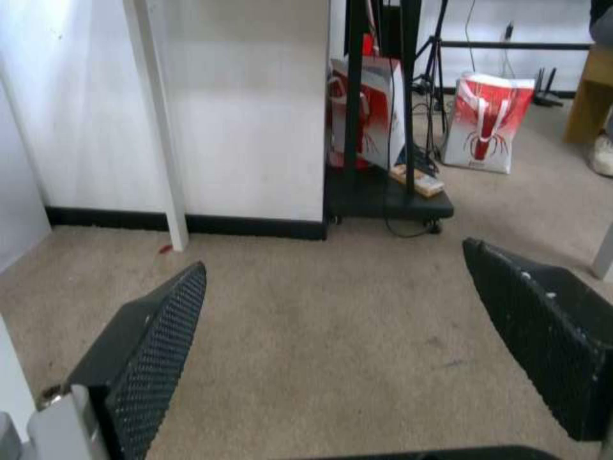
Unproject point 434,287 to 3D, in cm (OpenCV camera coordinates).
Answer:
(33.8, 10.3, 84.1)

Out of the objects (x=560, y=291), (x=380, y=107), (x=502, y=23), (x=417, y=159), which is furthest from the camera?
(x=502, y=23)

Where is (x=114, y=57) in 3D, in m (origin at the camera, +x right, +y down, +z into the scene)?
(-0.524, -0.360, 0.820)

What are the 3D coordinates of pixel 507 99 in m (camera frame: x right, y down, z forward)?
(0.846, -0.442, 1.324)

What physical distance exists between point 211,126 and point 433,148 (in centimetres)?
117.3

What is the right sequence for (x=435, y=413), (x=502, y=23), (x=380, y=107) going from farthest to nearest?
(x=502, y=23) > (x=380, y=107) > (x=435, y=413)

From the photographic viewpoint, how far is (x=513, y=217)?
1146 millimetres

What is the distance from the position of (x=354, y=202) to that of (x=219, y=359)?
0.566m

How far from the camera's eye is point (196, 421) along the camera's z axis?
55.4 cm

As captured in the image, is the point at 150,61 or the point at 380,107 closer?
the point at 150,61

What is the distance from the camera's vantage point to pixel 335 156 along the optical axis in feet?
3.858

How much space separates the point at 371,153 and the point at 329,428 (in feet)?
2.553

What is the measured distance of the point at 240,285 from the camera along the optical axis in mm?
826

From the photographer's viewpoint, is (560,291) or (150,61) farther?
(150,61)

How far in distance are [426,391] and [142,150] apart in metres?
0.893

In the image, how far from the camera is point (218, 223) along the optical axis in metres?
0.987

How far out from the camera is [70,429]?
60mm

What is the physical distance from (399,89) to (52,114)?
1.039 metres

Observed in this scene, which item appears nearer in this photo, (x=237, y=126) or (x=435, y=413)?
(x=435, y=413)

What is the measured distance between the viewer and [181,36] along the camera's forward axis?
2.597ft

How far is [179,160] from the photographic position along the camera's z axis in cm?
92.2

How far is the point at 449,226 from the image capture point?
1077mm

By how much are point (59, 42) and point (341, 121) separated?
82.9 centimetres
